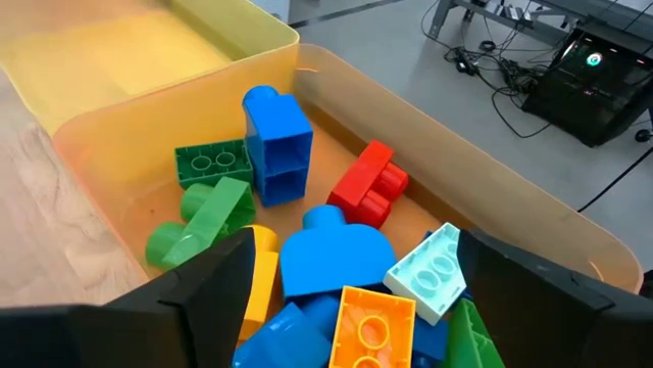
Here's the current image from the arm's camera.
required lateral move for the green brick at (218, 210)	Left
lateral correction for the blue brick at (280, 132)	Left
Image up/down needed from the tool axis for the blue brick at (280, 132)	Up
the blue brick at (280, 132) ahead of fingertips along the tool axis	9.6 cm
distance from camera to the green brick at (218, 210)	18.8 cm
